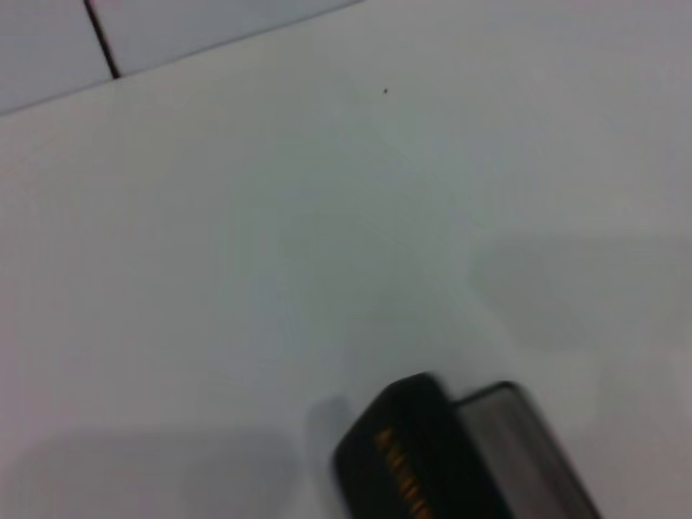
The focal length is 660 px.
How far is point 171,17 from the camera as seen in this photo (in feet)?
2.61

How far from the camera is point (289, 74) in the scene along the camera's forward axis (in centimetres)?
81.3

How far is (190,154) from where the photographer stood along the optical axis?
0.75 metres

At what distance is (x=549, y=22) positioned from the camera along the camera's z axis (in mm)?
873

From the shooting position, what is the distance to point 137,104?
785 mm

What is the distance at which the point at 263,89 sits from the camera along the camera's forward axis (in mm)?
802
